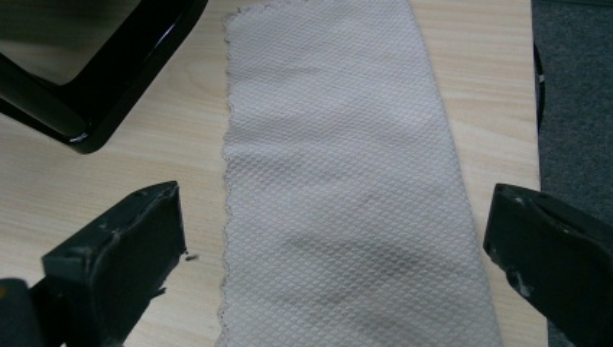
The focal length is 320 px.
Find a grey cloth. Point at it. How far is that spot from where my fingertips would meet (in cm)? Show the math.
Where the fingertips would meet: pixel (330, 191), depth: about 11.2 cm
Grey cloth: pixel (347, 174), depth: about 17.0 cm
Forward = object depth - fingertip depth = 17.0 - 11.2 = 5.8 cm
Right of the fingertips: about 1.4 cm
Down from the fingertips: about -0.6 cm
Distance = sqrt(forward^2 + right^2 + down^2) = sqrt(5.8^2 + 1.4^2 + (-0.6)^2) = 6.0 cm
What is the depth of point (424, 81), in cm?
18.7
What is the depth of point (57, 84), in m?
0.21
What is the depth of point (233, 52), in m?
0.21
